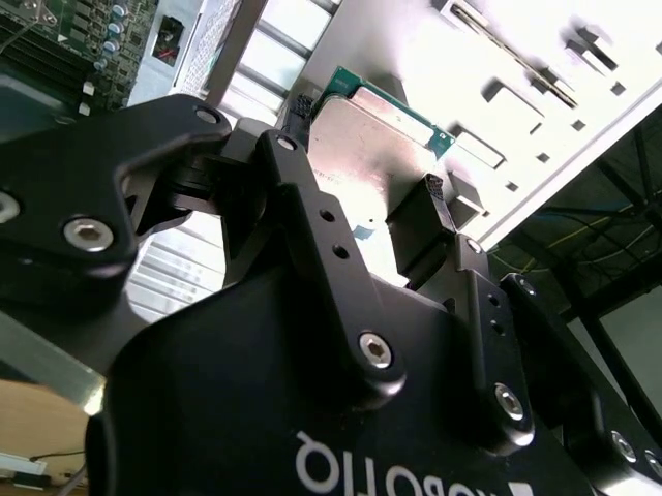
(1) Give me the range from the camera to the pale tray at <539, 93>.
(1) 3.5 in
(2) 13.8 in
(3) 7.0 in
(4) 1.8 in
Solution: (2)
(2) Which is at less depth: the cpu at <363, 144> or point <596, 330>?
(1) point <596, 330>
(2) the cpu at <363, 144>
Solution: (2)
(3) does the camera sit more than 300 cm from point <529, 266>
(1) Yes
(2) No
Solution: (2)
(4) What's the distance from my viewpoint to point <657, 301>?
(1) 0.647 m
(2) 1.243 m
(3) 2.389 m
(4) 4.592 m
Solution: (2)
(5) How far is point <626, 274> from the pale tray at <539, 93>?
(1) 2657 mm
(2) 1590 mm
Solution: (2)
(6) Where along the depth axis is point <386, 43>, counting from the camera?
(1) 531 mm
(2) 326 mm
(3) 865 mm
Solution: (2)
